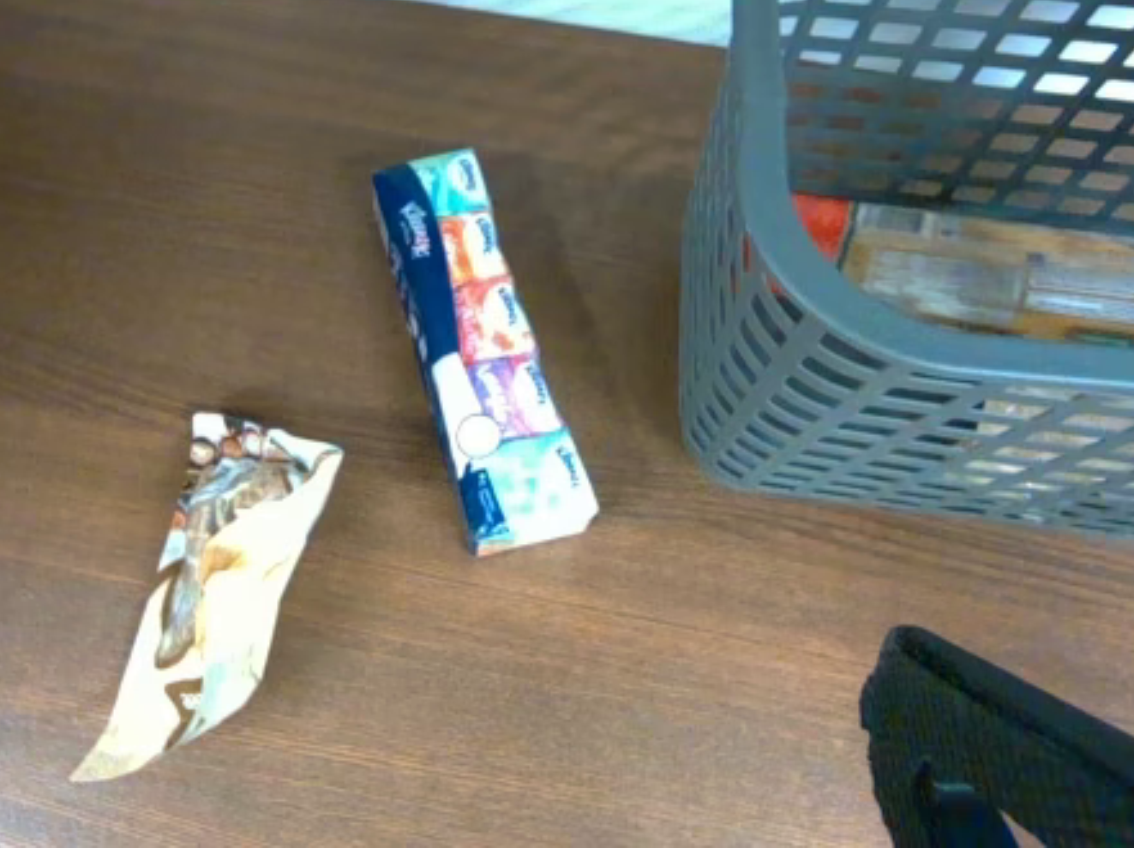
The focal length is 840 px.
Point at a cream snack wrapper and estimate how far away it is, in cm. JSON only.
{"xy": [261, 474], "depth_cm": 47.7}
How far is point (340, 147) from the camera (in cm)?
64.9
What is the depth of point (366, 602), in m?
0.50
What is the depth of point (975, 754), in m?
0.08
